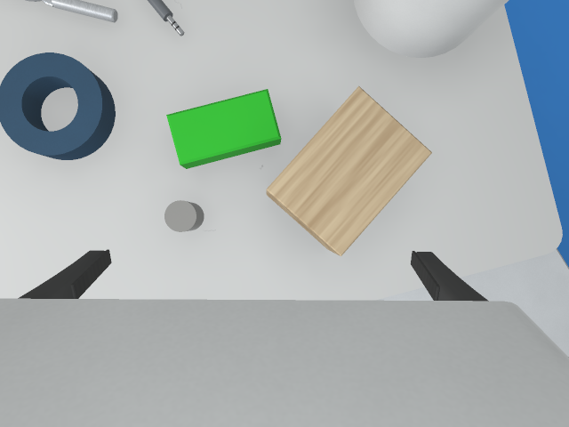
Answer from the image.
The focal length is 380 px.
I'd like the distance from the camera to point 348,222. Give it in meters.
0.199 m
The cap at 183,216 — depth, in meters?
0.217 m
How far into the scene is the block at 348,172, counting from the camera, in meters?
0.200 m
